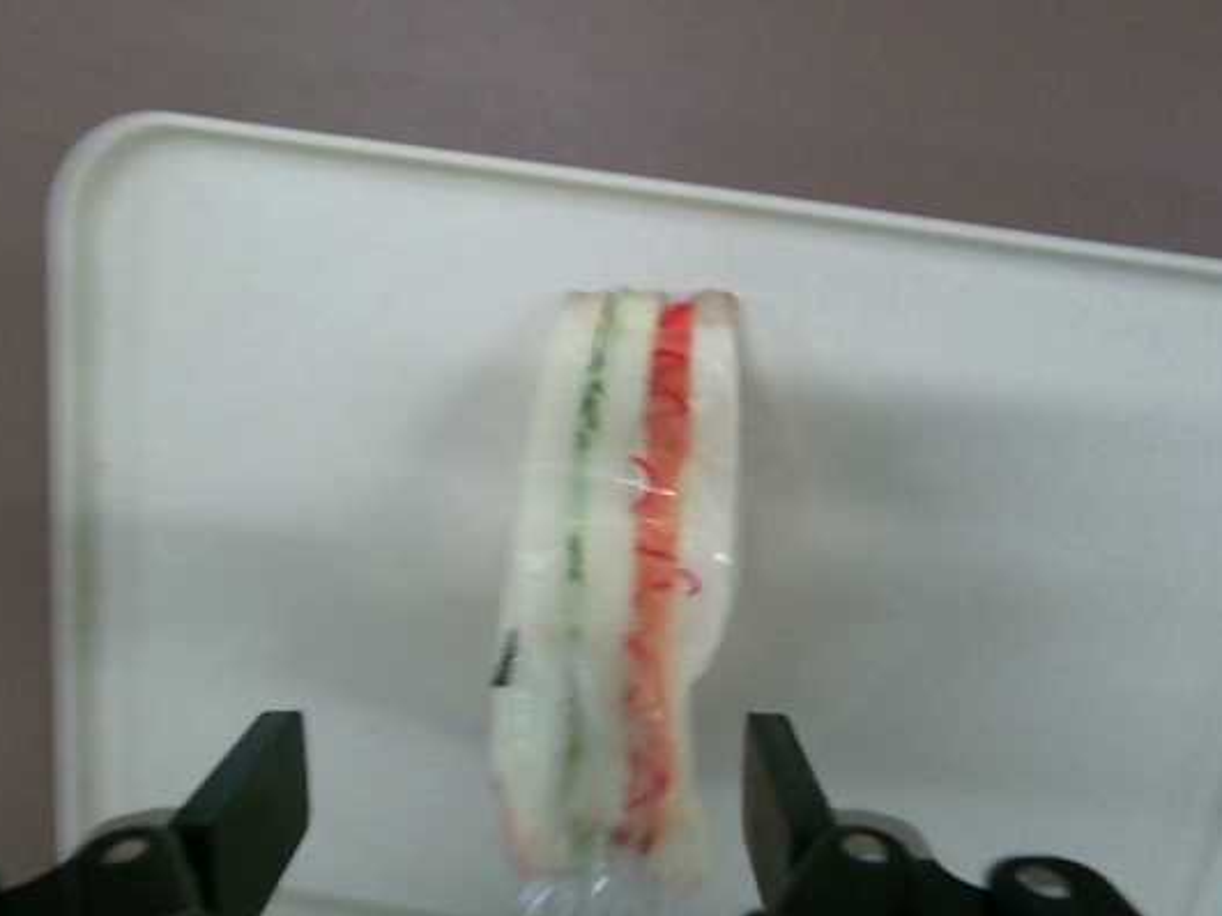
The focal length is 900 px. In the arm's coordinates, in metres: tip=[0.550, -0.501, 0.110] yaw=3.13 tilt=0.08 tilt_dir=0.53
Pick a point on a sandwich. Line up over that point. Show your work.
Sandwich: at (622, 627)
Spot straight below the gripper: (552, 656)
Offset right in the picture ≈ 0.016 m
Offset up in the picture ≈ 0.006 m
Picture right, in the arm's axes = (cos(yaw), sin(yaw)) = (cos(3.13), sin(3.13)) = (-1.000, 0.012)
Picture up, in the arm's axes = (-sin(yaw), cos(yaw)) = (-0.012, -1.000)
Move = offset right · picture right + offset up · picture up = 0.016 · (-1.000, 0.012) + 0.006 · (-0.012, -1.000) = (-0.016, -0.006) m
Goal = tip + move = (0.550, -0.501) + (-0.016, -0.006) = (0.534, -0.507) m
Length of the move = √((-0.016)² + (-0.006)²) = 0.017 m
Lined up before the move (within 0.02 m)? 0.017 < 0.02, so yes
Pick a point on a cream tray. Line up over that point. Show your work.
Cream tray: at (270, 394)
Spot straight below the gripper: (552, 656)
Offset right in the picture ≈ -0.091 m
Offset up in the picture ≈ 0.048 m
Picture right, in the arm's axes = (cos(yaw), sin(yaw)) = (cos(3.13), sin(3.13)) = (-1.000, 0.012)
Picture up, in the arm's axes = (-sin(yaw), cos(yaw)) = (-0.012, -1.000)
Move = offset right · picture right + offset up · picture up = -0.091 · (-1.000, 0.012) + 0.048 · (-0.012, -1.000) = (0.090, -0.049) m
Goal = tip + move = (0.550, -0.501) + (0.090, -0.049) = (0.640, -0.550) m
Length of the move = √(0.090² + (-0.049)²) = 0.102 m
Lined up before the move (within 0.02 m)? 0.102 ≥ 0.02, so no
